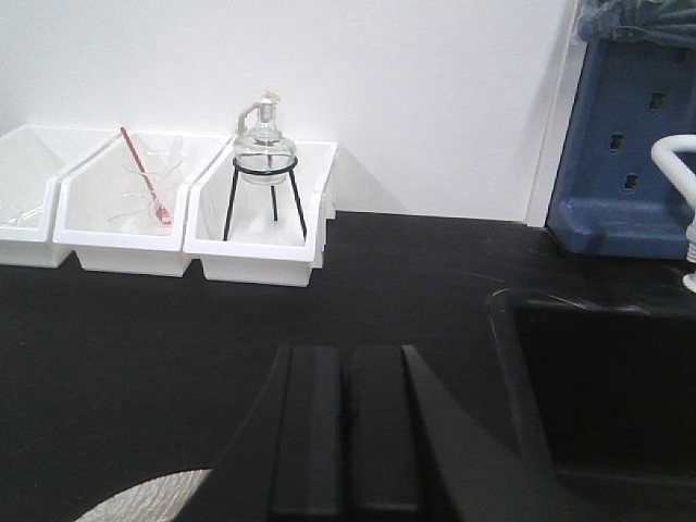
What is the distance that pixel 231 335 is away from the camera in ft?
1.935

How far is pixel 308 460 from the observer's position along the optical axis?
7.8cm

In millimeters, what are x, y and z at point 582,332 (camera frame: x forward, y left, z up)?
(655, -283, -105)

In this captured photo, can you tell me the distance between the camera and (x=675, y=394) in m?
0.686

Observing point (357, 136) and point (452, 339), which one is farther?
point (357, 136)

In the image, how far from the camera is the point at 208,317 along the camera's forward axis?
0.616 m

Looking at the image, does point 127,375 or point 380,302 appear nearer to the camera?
point 127,375

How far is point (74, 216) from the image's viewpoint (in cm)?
66.1

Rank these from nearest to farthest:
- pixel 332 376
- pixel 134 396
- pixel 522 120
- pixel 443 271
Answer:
1. pixel 332 376
2. pixel 134 396
3. pixel 443 271
4. pixel 522 120

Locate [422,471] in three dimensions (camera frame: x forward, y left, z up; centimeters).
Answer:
(8.1, -1.1, -3.4)

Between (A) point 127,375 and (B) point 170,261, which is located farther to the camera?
(B) point 170,261

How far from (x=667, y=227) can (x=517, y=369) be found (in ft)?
1.101

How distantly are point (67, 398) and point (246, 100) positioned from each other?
457 mm

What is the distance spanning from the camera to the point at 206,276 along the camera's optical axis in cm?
67.7

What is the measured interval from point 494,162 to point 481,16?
0.201 m

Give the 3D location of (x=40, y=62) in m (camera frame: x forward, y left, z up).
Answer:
(0.777, 0.436, 0.261)

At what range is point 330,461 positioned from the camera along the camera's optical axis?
7.9 cm

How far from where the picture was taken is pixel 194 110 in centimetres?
79.4

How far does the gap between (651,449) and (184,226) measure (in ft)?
2.229

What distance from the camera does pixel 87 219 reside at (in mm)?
683

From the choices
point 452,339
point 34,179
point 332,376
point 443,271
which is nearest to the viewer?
point 332,376

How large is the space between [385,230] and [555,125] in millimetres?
274

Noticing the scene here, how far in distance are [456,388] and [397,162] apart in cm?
38.2
